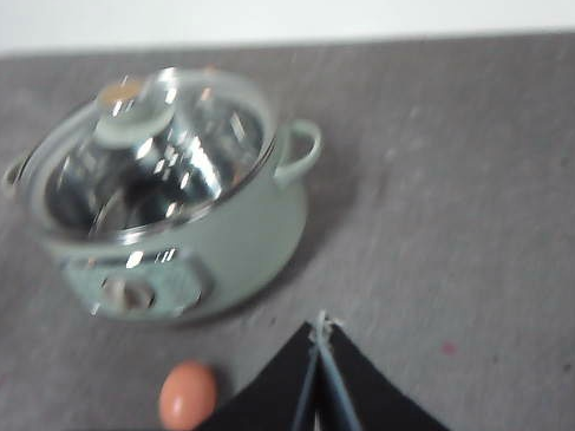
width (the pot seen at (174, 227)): 23 centimeters.
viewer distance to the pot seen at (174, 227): 40 centimeters.
